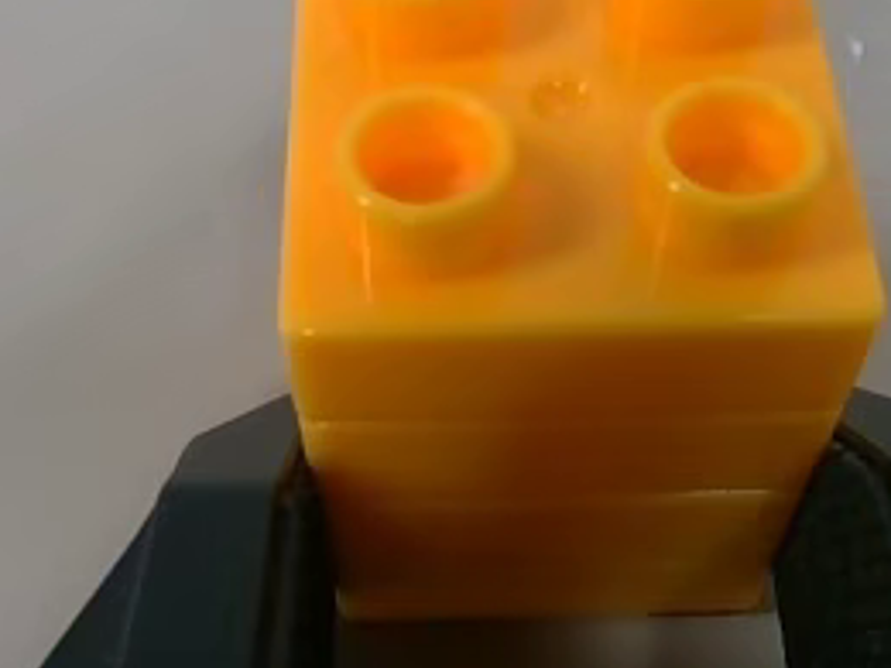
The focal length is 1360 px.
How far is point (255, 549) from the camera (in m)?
0.07
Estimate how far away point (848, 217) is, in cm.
7.3
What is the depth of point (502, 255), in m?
0.07
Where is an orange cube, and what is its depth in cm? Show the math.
Location: (574, 251)
Edges: (281, 255), (870, 247)
Size in the image = √((870 − 281)² + (255 − 247)²) = 589 px
Actual size ≈ 3.1 cm
Depth = focal length × actual size / size in the image = 1360 × 3.1 / 589 = 7.2 cm
